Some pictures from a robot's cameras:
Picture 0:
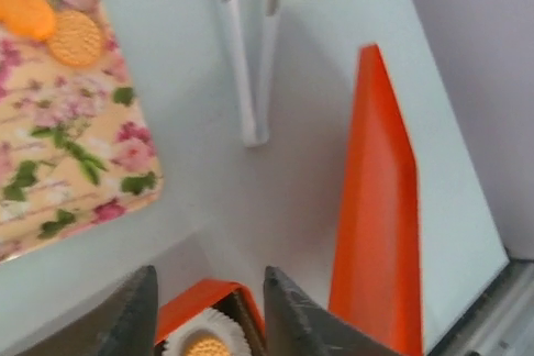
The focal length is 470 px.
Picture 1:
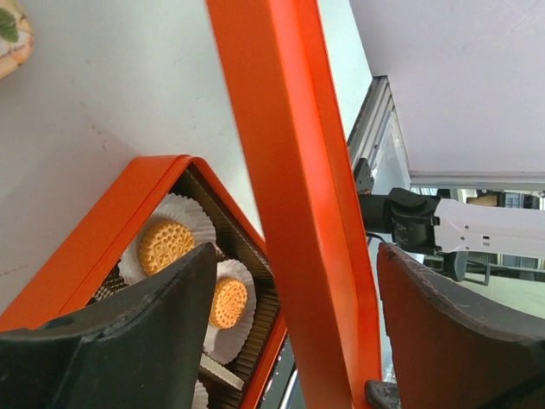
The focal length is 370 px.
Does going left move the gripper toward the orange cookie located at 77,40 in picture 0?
yep
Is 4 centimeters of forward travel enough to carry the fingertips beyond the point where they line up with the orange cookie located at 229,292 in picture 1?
nope
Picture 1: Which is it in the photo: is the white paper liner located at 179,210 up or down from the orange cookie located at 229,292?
up
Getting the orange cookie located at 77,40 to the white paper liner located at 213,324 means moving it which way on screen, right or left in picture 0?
right
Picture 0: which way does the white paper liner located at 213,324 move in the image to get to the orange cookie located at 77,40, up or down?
up
